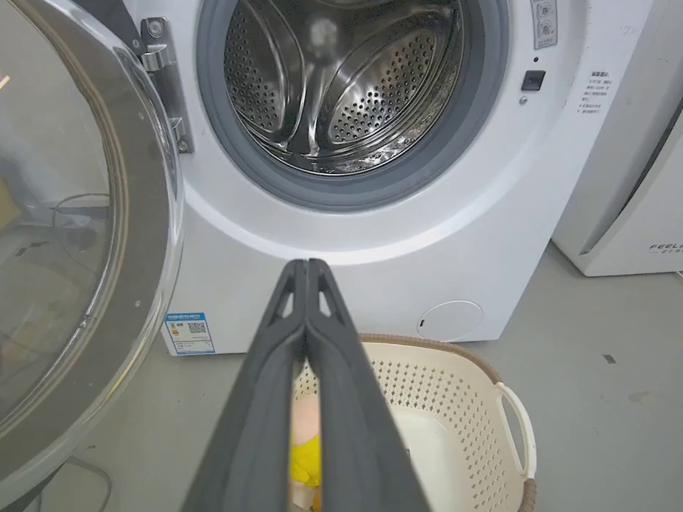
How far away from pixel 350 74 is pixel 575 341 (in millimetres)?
700

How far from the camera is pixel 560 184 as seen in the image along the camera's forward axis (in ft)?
1.589

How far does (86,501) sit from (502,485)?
0.552 m

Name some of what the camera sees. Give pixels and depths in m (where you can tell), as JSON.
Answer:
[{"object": "basket", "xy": [471, 383], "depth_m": 0.517}, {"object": "floor", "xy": [656, 404], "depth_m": 0.633}, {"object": "washing machine door", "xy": [140, 213]}]

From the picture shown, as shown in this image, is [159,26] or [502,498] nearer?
[159,26]

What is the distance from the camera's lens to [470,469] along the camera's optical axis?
50.4 centimetres

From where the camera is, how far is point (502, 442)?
1.465 feet

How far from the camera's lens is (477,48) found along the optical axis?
39.4 centimetres

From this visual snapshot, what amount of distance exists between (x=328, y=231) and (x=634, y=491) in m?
0.577

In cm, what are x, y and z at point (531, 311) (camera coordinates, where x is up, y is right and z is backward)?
(-11.9, 40.4, -79.7)

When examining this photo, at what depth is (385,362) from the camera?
550 millimetres

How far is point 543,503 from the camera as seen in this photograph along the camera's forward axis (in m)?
0.507

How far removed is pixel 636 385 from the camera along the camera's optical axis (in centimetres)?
66.3

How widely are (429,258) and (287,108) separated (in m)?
0.458

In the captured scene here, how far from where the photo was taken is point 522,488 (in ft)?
1.265

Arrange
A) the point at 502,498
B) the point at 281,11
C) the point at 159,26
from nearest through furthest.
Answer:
the point at 159,26
the point at 502,498
the point at 281,11

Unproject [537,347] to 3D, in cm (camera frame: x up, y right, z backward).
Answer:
(-17.7, 37.7, -72.1)

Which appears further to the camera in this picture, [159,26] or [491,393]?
[491,393]
